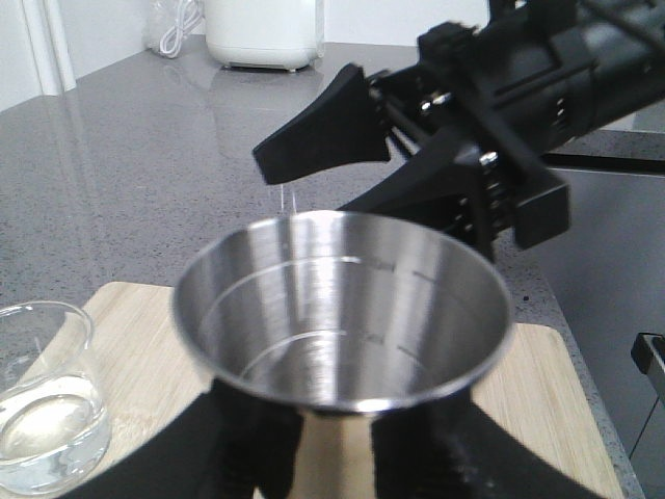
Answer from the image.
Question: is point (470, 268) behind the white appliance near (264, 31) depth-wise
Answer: No

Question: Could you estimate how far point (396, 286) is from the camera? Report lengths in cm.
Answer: 12.7 centimeters

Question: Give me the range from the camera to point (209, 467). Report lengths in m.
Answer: 0.067 meters

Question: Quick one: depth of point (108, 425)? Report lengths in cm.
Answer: 22.7 centimeters

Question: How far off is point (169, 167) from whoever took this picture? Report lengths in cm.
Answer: 54.1 centimeters

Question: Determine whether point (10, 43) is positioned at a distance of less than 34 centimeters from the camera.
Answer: No

